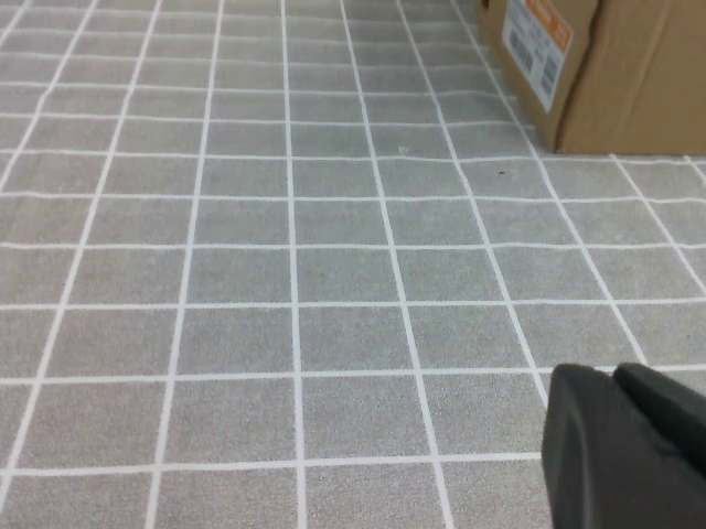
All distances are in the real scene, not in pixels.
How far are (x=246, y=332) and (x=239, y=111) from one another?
0.186m

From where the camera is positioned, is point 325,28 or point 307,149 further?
point 325,28

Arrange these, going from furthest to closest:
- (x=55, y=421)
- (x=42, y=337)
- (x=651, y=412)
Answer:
(x=42, y=337), (x=55, y=421), (x=651, y=412)

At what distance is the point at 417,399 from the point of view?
0.262 meters

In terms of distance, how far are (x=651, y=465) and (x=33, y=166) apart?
1.166ft

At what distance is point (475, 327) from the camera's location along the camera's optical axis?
0.961 ft

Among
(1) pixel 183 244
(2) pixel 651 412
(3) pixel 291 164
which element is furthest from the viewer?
(3) pixel 291 164

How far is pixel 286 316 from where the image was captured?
29.0cm

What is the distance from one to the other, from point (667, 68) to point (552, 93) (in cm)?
6.1

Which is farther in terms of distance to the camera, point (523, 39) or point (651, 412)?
point (523, 39)

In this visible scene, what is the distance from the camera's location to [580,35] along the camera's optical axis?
36.1cm

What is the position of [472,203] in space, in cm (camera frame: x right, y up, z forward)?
(6.6, 4.1, 36.1)

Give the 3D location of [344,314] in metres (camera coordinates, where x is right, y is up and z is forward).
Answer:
(-0.002, -0.015, 0.294)

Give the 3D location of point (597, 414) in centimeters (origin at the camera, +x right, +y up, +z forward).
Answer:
(3.3, -1.8, 9.0)

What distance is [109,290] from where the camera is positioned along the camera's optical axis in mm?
294

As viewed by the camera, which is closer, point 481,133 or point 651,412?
point 651,412

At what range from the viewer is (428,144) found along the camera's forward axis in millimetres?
403

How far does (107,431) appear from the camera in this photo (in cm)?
24.2

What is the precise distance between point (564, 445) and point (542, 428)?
0.158m

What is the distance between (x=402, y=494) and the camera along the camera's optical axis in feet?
0.760

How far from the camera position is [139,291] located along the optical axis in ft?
0.968

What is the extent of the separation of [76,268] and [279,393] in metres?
0.116

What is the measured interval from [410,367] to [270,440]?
2.57 inches
